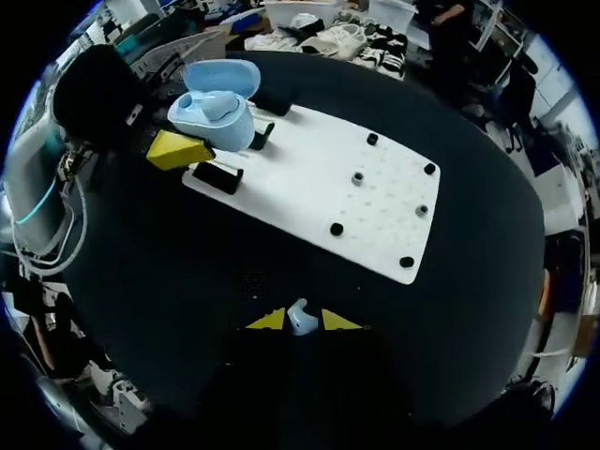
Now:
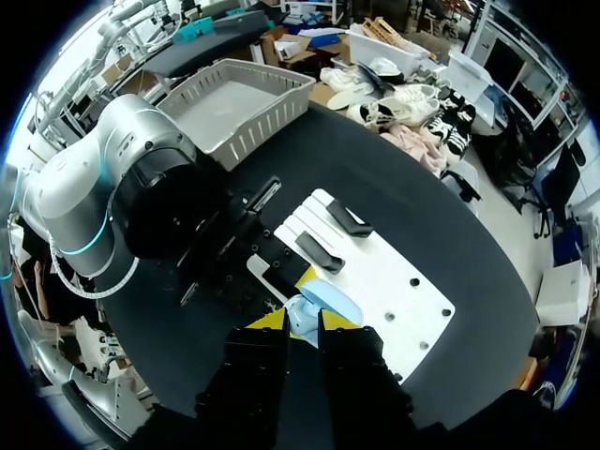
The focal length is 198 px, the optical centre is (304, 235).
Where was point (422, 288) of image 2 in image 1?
[384, 146]
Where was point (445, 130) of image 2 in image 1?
[377, 55]
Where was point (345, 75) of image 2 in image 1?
[267, 37]
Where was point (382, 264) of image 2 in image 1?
[327, 131]
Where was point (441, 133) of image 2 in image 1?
[373, 58]
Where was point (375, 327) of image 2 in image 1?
[345, 197]
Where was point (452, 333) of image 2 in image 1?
[450, 197]
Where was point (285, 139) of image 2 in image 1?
hidden
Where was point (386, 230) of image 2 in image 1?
[321, 105]
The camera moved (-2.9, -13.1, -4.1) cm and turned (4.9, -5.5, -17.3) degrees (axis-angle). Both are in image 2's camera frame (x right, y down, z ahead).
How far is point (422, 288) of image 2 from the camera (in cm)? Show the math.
Same point in image 1: (384, 146)
Lens distortion: too large to triangulate
Depth ≈ 24.5 cm
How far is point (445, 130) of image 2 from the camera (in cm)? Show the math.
Same point in image 1: (377, 55)
Lens distortion: too large to triangulate
Depth ≈ 54.9 cm
